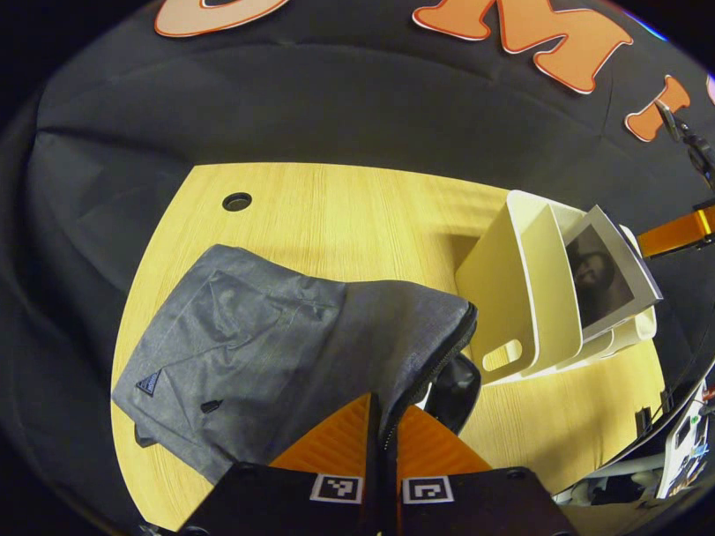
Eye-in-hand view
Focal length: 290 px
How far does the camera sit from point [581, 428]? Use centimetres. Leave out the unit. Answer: 30.6
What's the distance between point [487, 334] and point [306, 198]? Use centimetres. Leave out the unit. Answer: 41.0
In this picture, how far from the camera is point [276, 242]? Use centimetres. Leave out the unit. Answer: 44.8
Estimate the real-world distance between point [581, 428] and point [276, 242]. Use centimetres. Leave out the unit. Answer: 66.7
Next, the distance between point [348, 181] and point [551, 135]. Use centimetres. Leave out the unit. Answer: 47.8
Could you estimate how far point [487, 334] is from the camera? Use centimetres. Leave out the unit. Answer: 34.1
